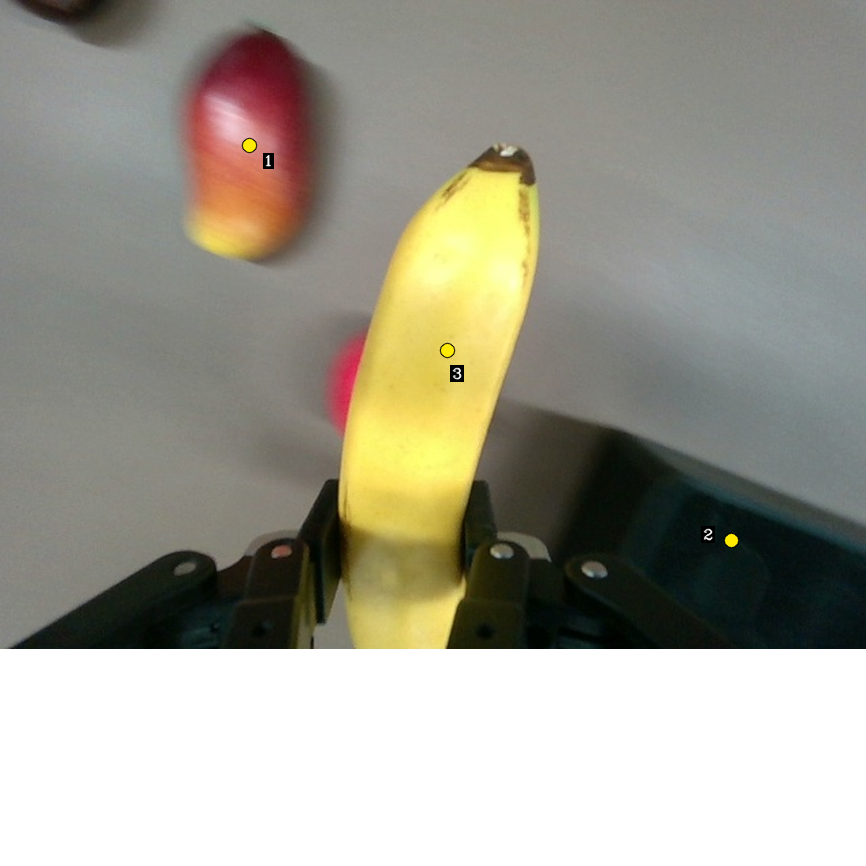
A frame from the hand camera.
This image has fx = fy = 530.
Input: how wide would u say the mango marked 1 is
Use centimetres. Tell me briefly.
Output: Approximately 6.6 centimeters.
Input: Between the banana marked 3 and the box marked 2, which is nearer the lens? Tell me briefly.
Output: The banana is nearer the lens.
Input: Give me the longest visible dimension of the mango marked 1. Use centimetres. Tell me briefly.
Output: Somewhere around 11.7 centimeters.
